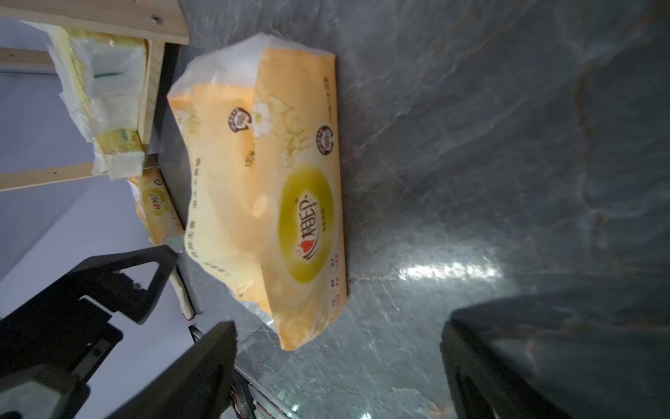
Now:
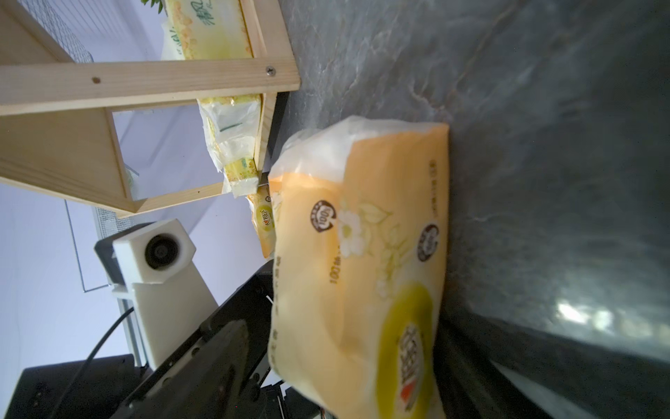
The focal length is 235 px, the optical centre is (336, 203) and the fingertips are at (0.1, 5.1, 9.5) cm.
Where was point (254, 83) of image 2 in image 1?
[138, 26]
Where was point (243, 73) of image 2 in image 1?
[125, 14]
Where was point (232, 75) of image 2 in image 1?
[112, 13]
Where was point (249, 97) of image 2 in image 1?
[132, 41]
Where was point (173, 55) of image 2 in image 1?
out of view
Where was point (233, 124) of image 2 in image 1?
[112, 72]
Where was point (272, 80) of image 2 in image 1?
[159, 28]
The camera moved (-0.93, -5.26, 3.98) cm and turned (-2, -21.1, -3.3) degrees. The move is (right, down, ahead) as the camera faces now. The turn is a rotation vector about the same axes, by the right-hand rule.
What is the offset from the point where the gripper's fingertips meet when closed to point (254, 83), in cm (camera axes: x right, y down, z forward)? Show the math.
In image 1: (138, 26)
Lens distortion: small, but non-square pixels can throw off triangulation
Depth by eye ≈ 15.5 cm
Right of the camera ≈ -5.4 cm
Down from the camera ≈ -7.4 cm
From the fingertips = (right, down, depth) − fingertips = (-5.4, -7.4, 15.5) − (0.1, 5.1, 9.5) = (-5.5, -12.5, 6.0) cm
Between the fingers? no
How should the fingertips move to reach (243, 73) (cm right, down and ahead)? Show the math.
In image 1: (125, 14)
Lens distortion: small, but non-square pixels can throw off triangulation
Depth by eye ≈ 15.3 cm
Right of the camera ≈ -6.1 cm
Down from the camera ≈ -7.9 cm
From the fingertips = (right, down, depth) − fingertips = (-6.1, -7.9, 15.3) − (0.1, 5.1, 9.5) = (-6.2, -13.0, 5.8) cm
Between the fingers? no
